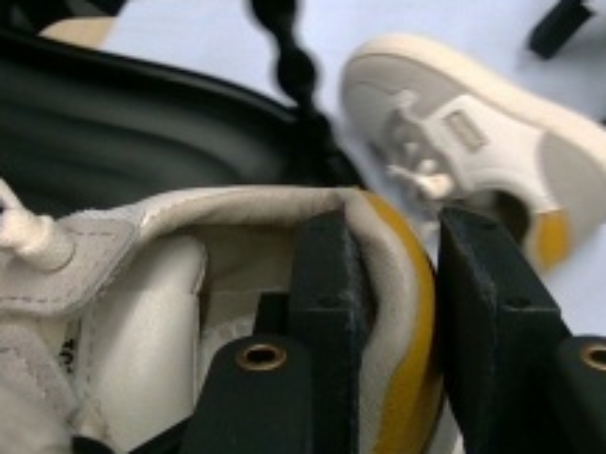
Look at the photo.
**Looking at this photo, what's the depth of the sneaker at <155, 346> (inches)? Not visible? Then just say 'None'.**
4.0 in.

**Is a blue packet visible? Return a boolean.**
False

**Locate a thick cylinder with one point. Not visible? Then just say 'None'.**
None

